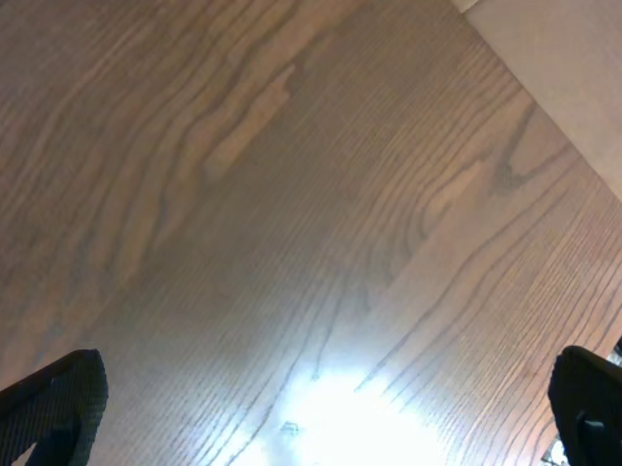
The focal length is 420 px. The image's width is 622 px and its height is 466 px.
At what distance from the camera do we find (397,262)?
0.395m

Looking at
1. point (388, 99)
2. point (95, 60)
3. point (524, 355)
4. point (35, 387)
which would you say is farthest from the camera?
point (524, 355)

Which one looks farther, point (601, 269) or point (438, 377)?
point (601, 269)

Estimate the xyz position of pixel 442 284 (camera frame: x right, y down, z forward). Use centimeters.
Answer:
(12.9, 5.0, 40.7)

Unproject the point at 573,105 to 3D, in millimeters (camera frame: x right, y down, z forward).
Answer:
(253, -123, 391)

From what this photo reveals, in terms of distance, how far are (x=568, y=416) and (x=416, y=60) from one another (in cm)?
36.7

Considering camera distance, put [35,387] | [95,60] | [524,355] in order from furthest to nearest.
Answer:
[524,355]
[95,60]
[35,387]

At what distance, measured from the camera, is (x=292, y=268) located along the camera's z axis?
1.217 feet

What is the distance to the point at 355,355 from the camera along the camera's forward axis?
389 mm

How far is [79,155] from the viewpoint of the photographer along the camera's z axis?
32.7 cm

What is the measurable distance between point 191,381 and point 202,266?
9.7 cm

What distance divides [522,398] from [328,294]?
0.819 feet

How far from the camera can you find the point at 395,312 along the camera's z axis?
0.397 meters

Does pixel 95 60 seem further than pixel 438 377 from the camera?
No

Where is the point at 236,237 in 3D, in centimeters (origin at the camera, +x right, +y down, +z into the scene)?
(-6.3, 0.4, 35.8)

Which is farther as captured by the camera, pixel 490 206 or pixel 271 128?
pixel 490 206

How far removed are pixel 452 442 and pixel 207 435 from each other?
0.242 m

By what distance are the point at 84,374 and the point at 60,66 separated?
0.315 m

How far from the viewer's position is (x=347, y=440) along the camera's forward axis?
1.284 feet

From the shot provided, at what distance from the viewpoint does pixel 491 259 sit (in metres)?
0.420

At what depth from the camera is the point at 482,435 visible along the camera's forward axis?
42.8 centimetres

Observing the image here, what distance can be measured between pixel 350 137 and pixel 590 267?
0.310m

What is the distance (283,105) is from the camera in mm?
362
